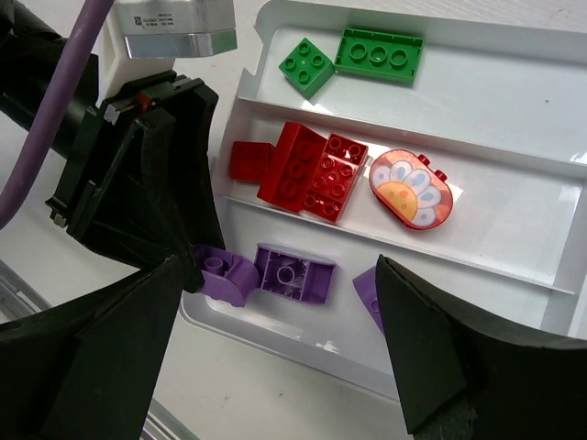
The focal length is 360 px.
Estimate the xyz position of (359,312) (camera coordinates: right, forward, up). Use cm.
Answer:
(5.3, 28.7, -6.9)

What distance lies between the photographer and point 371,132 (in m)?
0.280

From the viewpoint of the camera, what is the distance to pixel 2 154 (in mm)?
398

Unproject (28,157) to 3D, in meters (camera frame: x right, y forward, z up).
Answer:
(-0.106, 0.141, 0.027)

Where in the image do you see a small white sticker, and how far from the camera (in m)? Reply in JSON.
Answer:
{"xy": [169, 17], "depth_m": 0.149}

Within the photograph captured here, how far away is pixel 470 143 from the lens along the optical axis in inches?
9.97

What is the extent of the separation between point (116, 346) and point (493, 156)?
268mm

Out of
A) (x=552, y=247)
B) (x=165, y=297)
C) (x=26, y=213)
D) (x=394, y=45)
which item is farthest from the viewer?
(x=26, y=213)

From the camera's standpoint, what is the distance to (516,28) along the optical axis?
24.5 cm

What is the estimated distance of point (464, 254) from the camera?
267 millimetres

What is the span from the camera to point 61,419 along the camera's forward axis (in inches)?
2.90

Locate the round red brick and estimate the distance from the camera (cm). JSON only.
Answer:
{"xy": [410, 190], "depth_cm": 24.9}

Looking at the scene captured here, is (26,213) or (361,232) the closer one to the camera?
(361,232)

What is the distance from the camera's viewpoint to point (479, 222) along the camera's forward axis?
26.5 cm

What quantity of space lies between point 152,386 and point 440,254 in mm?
219

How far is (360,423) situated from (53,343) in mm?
278

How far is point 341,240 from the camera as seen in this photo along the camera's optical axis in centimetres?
29.2

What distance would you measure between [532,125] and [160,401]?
1.294ft

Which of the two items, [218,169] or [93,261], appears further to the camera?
[93,261]
